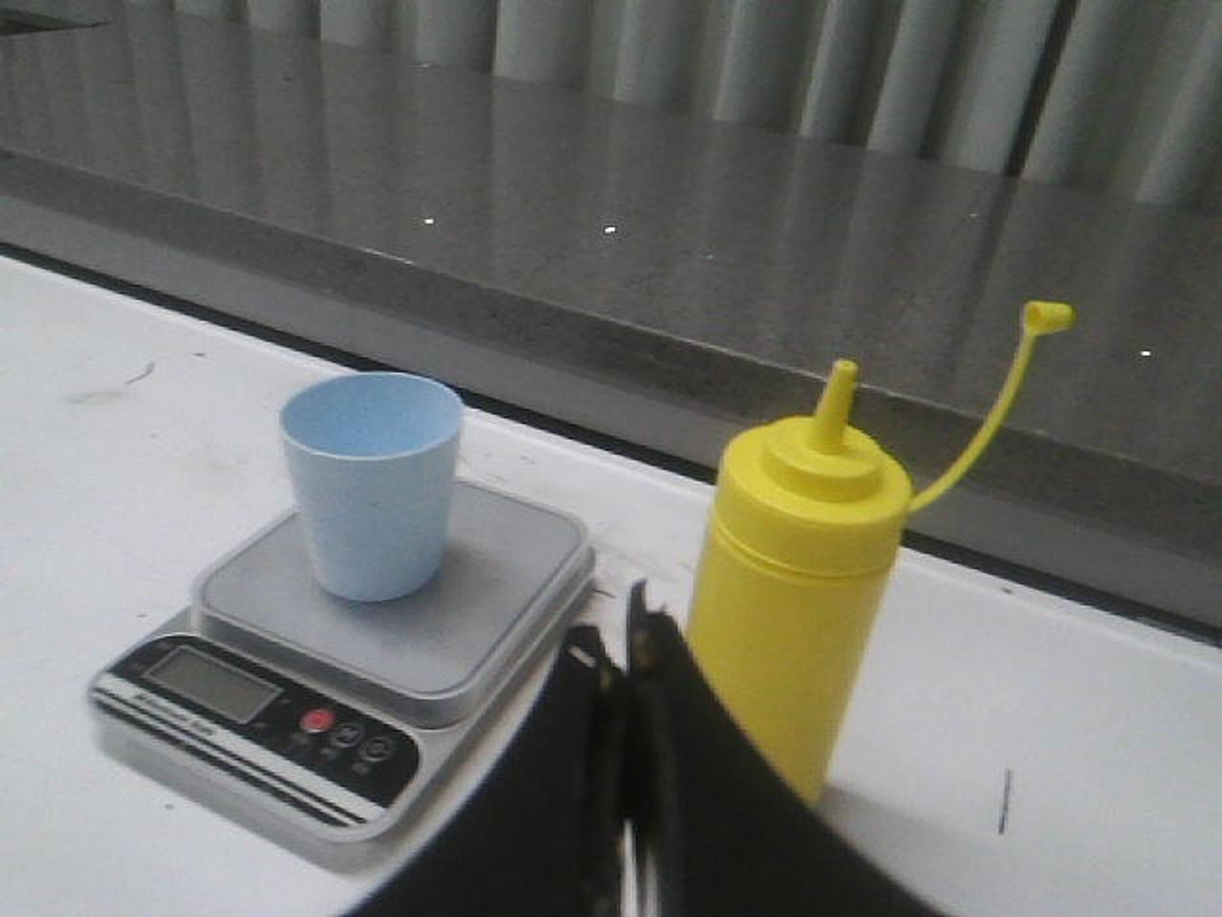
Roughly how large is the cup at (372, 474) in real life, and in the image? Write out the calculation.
True span ≈ 10.0 cm
Endpoints: (372, 373), (372, 600)
Span in the image = 600 - 373 = 227 px
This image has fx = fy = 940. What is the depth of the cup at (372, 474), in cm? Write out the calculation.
Distance from the camera = focal length × true span / span in the image = 940 × 10.0 / 227 = 41.4 cm
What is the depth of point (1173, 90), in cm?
93.2
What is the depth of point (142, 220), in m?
0.717
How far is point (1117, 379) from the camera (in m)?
0.564
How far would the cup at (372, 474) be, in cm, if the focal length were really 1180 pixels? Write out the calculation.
Distance from the camera = focal length × true span / span in the image = 1180 × 10.0 / 227 = 52.0 cm
